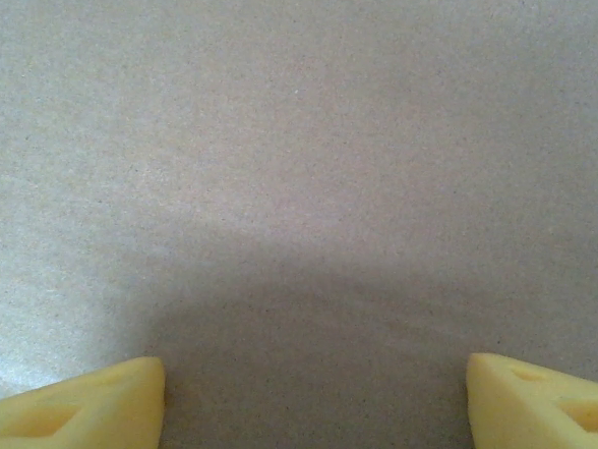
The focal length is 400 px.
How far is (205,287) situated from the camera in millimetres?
101

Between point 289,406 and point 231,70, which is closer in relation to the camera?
point 289,406

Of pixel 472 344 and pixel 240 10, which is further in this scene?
pixel 240 10

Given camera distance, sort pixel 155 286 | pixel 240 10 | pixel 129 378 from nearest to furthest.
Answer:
pixel 129 378 → pixel 155 286 → pixel 240 10

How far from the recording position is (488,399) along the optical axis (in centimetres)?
8.1

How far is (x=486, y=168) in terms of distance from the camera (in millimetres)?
105

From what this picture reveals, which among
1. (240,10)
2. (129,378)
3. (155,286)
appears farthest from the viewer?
(240,10)

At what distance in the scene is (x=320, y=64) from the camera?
0.116 m

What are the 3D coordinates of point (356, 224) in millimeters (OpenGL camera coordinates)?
(15, 0, -103)

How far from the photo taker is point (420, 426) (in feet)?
0.298

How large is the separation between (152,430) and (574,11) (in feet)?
0.518

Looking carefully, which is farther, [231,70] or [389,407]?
[231,70]

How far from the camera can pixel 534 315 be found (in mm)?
95

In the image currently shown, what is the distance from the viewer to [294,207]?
0.106 m

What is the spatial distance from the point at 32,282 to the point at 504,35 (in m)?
0.147

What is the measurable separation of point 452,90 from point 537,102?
23 mm

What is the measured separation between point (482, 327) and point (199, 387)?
0.228ft

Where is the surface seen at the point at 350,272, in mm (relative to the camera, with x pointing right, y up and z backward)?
(13, -12, -100)

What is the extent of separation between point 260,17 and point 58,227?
8.3 centimetres

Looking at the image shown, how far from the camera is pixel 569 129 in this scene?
106 millimetres

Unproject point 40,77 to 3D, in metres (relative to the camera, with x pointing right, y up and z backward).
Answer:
(-0.077, 0.043, -0.120)

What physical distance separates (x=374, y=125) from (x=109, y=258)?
0.259 feet

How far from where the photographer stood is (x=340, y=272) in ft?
0.330
